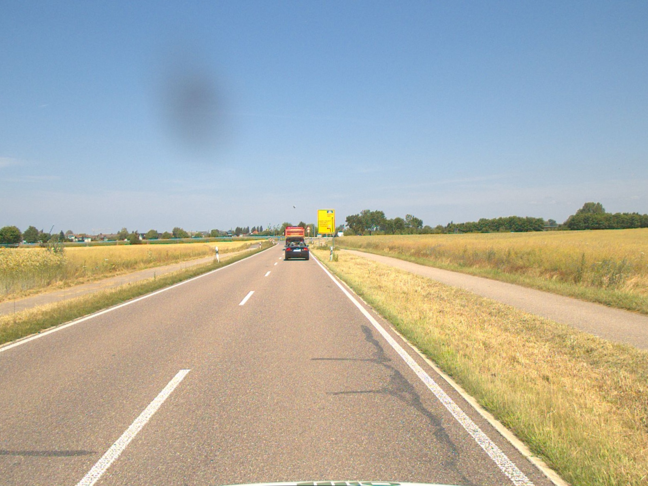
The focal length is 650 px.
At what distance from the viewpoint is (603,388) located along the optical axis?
725 cm

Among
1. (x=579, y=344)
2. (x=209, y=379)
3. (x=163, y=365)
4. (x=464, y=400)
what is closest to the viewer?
(x=464, y=400)

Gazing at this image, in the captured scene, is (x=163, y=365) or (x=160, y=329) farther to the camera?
(x=160, y=329)

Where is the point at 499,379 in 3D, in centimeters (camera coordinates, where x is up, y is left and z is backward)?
(-138, -187, -700)

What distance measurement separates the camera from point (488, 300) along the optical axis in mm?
17050

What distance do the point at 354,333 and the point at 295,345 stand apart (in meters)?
1.67

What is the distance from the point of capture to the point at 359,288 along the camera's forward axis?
19.3 m

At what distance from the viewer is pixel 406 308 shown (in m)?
14.4

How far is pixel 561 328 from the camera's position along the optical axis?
12.1 meters

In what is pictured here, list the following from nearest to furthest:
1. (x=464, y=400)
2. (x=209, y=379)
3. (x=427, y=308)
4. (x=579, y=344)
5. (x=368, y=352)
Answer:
1. (x=464, y=400)
2. (x=209, y=379)
3. (x=368, y=352)
4. (x=579, y=344)
5. (x=427, y=308)

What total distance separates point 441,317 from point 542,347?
2.98m

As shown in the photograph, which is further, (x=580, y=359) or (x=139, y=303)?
(x=139, y=303)

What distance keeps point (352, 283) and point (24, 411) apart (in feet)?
54.3

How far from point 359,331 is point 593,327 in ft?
15.9

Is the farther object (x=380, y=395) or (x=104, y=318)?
(x=104, y=318)

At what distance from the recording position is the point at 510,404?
593 cm

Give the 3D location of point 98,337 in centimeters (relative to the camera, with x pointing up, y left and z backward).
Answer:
(-143, 358, -1032)

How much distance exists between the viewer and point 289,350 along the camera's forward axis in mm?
8959

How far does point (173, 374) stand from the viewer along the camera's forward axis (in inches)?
296

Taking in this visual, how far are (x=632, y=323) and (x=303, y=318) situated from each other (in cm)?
649

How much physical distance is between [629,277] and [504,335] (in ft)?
34.2

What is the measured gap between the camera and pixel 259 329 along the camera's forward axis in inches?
432

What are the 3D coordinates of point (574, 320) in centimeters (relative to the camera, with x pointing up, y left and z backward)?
(-152, -510, -1343)
